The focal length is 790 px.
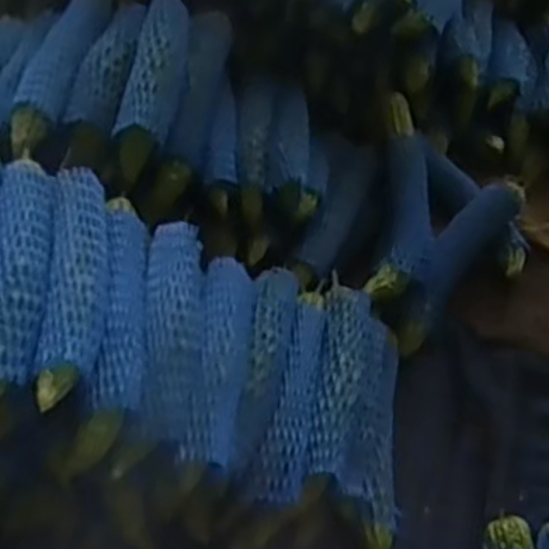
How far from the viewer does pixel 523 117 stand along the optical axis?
1.18 metres

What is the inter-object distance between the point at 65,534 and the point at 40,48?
0.55 m

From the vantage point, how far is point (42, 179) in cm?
79.4

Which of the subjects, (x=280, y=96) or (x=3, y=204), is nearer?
(x=3, y=204)

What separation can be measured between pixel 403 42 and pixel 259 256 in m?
0.38

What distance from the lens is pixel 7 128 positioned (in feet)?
2.83

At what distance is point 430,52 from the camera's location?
1126 mm

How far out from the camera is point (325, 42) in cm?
110.0

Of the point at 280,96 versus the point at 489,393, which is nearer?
the point at 489,393

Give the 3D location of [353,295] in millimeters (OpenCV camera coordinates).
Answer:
(90, 24, 905)

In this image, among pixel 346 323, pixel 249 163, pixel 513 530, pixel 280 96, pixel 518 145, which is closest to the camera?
pixel 513 530

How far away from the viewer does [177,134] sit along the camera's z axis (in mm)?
920

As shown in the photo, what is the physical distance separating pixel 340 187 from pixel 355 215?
43 mm

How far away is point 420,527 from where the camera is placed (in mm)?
827

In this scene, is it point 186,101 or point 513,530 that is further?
point 186,101

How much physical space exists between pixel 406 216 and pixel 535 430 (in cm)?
33.6

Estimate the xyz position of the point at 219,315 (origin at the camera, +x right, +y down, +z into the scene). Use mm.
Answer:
(-53, 40, 780)

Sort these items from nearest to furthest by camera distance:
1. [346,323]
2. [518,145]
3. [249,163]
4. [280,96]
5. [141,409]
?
[141,409]
[346,323]
[249,163]
[280,96]
[518,145]

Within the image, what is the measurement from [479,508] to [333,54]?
639mm

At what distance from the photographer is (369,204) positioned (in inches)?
42.14

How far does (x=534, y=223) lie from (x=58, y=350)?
0.72 meters

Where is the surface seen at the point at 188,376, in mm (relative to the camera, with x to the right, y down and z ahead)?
(-78, 94, 724)

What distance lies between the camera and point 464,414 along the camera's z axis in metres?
0.90
